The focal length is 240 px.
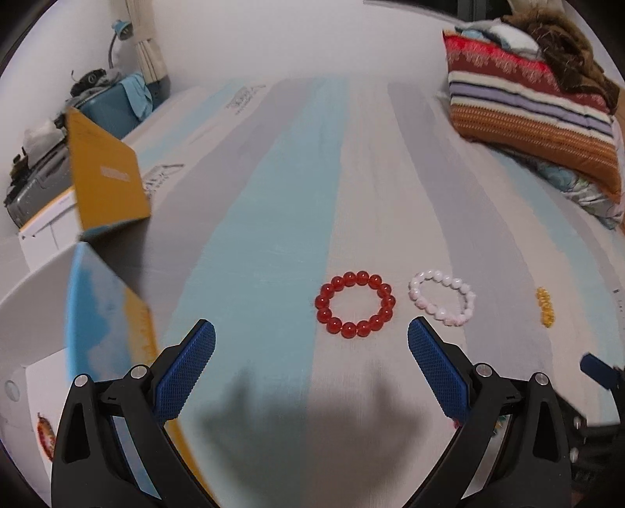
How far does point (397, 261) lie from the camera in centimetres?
25.9

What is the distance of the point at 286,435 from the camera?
0.151 meters

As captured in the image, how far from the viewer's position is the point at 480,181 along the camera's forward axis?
393 millimetres

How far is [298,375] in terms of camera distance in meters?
0.184

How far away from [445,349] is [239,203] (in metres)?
0.322

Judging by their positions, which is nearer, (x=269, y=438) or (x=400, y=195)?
(x=269, y=438)

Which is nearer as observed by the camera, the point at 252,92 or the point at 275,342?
the point at 275,342

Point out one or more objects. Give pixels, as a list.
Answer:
- folded yellow bead bracelet (545,307)
- pale pink beaded bracelet (442,298)

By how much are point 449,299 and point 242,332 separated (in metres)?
0.212

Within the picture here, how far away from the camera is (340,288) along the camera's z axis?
0.774ft

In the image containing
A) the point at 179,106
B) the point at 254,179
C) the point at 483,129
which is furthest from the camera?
the point at 179,106

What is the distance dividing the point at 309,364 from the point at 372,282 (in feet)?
0.334

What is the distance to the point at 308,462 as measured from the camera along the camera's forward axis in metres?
0.136

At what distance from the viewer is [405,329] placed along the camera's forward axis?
20.7cm

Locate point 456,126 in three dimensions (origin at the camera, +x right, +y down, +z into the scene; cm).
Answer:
(44.2, -39.4, 54.9)

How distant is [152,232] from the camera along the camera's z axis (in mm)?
301

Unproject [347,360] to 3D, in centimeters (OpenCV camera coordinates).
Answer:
(3.2, 8.9, 19.2)

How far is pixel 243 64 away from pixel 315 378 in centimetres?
118.7
